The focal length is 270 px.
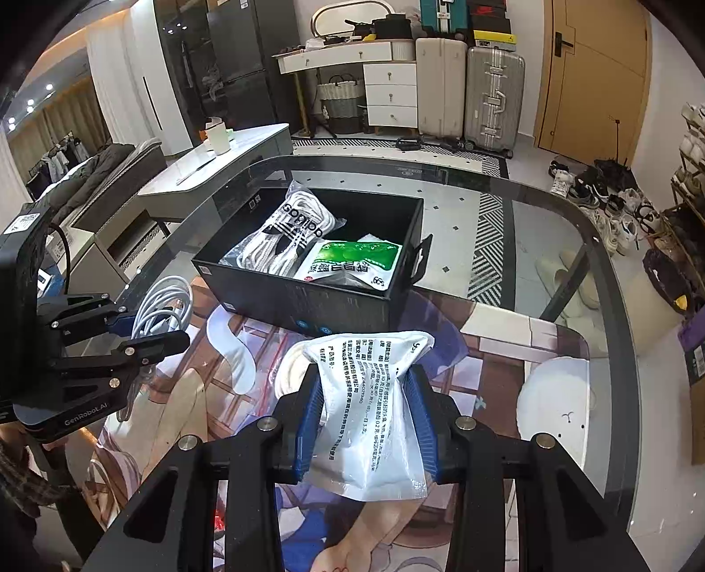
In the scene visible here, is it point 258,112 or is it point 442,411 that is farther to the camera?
point 258,112

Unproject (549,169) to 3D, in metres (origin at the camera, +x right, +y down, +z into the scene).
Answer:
(1.256, -0.793, 1.311)

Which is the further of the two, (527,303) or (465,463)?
(527,303)

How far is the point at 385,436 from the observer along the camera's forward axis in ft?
0.312

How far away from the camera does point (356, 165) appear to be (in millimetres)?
480

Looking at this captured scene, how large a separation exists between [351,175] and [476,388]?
43.6 cm

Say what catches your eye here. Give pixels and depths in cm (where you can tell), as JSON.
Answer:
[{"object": "green-and-white pouch", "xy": [352, 260], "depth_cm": 20.9}, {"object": "cable", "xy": [164, 305]}, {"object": "glass table", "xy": [552, 247]}, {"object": "dresser", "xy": [388, 87], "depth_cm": 139.7}, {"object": "bagged white rope", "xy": [286, 238]}, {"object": "box", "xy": [326, 309], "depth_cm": 18.8}]

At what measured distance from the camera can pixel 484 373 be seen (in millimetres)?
189

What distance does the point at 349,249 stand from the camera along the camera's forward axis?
8.95 inches

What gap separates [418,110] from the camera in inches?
57.09

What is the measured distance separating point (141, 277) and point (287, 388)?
1.155 feet

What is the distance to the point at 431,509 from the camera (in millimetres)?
129

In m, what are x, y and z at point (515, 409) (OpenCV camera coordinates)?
(0.124, 0.092, 0.165)

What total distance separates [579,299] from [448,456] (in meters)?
0.920

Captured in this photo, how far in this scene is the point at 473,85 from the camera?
3.783ft

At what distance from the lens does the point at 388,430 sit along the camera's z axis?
97 mm

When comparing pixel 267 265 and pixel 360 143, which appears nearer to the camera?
pixel 267 265

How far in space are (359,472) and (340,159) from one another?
514mm
